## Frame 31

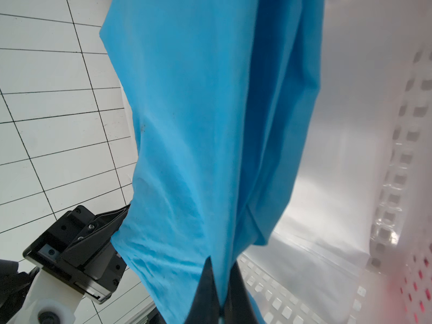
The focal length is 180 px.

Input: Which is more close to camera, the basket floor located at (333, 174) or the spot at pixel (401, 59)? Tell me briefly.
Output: Should be the spot at pixel (401, 59).
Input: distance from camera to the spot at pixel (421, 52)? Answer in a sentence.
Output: It's about 11.2 centimeters away.
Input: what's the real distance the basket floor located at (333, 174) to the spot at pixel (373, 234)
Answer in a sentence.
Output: It's about 5.8 centimeters.
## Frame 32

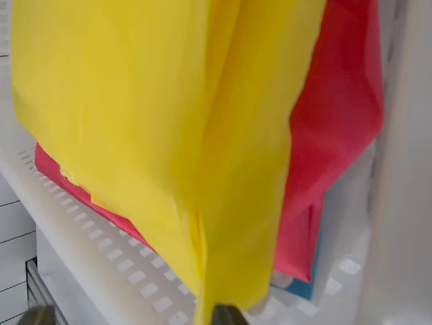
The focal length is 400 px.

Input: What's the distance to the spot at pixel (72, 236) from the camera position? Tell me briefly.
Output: Looks like 23.5 centimeters.
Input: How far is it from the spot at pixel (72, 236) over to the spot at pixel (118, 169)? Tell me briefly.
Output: 11.4 centimeters
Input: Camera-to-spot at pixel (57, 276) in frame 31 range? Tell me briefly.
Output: Maybe 19.4 centimeters.
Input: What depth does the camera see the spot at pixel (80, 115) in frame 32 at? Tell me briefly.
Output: 15.6 centimeters.
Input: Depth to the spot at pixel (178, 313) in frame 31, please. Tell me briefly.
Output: About 13.1 centimeters from the camera.
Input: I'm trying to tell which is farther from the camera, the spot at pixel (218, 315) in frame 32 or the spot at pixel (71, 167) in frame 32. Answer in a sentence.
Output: The spot at pixel (71, 167) in frame 32, it's more distant.
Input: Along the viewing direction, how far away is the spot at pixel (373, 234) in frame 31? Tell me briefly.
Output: Roughly 15.6 centimeters.
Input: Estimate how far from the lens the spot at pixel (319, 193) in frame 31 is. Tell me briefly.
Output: 18.5 centimeters, roughly.
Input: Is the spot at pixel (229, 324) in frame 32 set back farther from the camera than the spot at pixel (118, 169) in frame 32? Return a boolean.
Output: False
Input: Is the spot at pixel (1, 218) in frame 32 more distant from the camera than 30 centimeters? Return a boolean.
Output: True
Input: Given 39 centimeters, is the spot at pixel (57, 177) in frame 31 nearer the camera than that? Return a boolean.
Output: False
